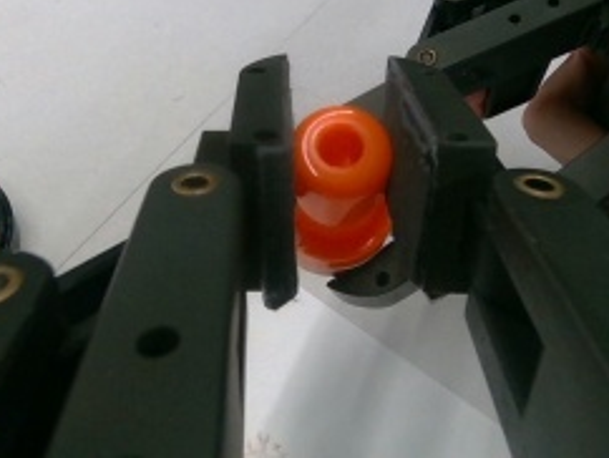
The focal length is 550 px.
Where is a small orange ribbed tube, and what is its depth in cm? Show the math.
Pixel: (340, 137)
Opposite edges: (343, 106), (343, 268)
Apparent size = 268 - 106 = 162 px
Actual size ≈ 3.1 cm
Distance from the camera = focal length × actual size / apparent size = 550 × 3.1 / 162 = 10.5 cm
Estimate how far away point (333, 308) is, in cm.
19.7
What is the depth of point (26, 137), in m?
0.225
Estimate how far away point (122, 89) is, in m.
0.252
